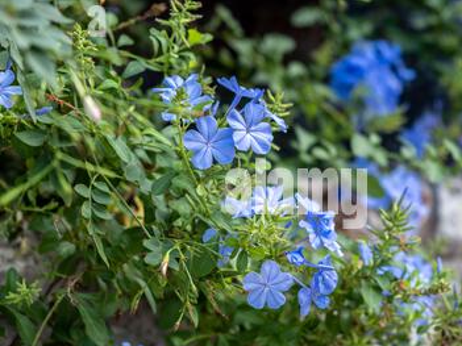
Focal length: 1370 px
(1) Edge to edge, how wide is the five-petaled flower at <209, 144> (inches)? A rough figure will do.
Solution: approximately 1 in
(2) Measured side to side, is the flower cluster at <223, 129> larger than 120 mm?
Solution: no
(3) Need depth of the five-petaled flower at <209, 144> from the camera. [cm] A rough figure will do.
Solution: approximately 67 cm
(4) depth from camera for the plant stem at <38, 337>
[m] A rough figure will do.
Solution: approximately 0.74 m
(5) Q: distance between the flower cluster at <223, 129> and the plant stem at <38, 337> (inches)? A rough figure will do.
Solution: approximately 7 in
